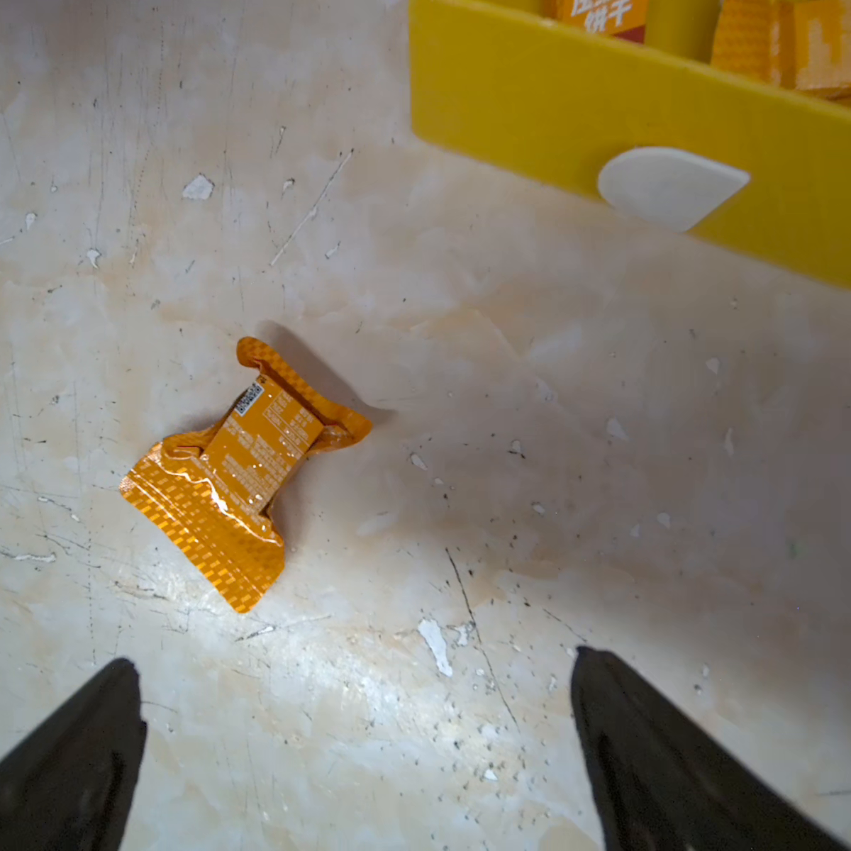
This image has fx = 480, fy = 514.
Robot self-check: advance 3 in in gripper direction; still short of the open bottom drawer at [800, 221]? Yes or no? Yes
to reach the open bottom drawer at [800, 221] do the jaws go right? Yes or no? Yes
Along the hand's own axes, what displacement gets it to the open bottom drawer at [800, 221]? 5.8 in right, then 2.7 in up, then 4.3 in forward
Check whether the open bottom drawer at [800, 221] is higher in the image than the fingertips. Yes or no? Yes
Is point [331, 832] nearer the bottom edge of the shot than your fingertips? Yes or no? Yes
